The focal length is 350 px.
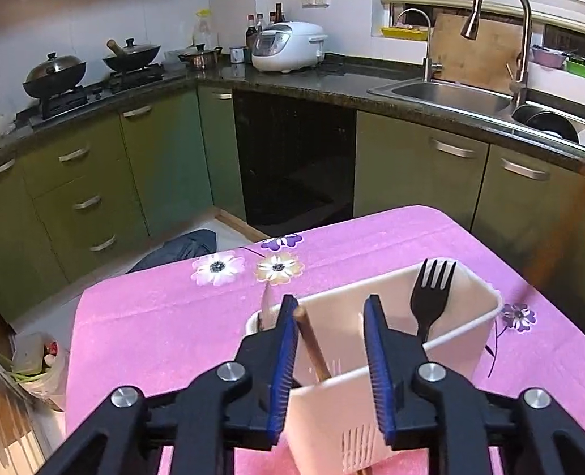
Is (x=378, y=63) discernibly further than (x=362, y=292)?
Yes

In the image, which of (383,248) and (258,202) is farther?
(258,202)

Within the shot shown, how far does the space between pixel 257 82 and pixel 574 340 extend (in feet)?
4.149

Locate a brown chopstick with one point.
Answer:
(314, 349)

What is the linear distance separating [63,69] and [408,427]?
1623 millimetres

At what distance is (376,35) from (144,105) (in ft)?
3.519

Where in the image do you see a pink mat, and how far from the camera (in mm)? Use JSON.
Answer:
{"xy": [152, 337], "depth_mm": 376}

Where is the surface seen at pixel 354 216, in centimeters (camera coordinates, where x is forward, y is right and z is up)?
(117.7, 21.2, 7.0)

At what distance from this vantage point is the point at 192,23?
1.810 meters

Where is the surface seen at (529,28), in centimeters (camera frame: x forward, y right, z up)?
(78.1, 74.9, 67.8)

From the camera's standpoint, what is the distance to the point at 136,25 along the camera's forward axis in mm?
1568

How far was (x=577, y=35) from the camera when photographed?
799mm

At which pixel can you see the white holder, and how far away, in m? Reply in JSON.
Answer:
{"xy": [331, 422], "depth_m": 0.172}

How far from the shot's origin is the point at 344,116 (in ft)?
3.307

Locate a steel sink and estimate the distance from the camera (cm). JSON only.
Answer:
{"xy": [452, 93], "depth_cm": 103.2}

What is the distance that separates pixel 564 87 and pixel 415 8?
730 mm

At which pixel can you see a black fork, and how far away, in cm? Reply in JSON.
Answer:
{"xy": [431, 298], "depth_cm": 22.4}

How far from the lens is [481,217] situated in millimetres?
832

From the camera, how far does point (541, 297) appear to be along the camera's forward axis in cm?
37.1

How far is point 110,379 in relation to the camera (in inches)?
12.81

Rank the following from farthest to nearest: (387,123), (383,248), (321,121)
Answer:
(321,121), (387,123), (383,248)

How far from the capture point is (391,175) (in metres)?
0.984
